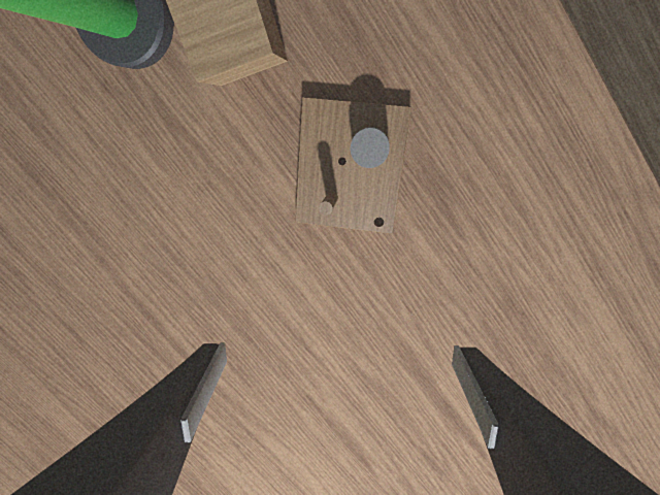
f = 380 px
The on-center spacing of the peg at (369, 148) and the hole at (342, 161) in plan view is 1.2 in.
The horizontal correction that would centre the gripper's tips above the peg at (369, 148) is 1.3 in.
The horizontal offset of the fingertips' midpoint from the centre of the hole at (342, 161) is 1.3 in.
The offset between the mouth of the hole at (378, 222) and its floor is 0.3 in.
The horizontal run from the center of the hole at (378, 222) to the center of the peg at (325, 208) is 2.1 in.
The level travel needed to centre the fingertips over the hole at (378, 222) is 1.7 in.
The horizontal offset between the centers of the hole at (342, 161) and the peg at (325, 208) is 1.4 in.
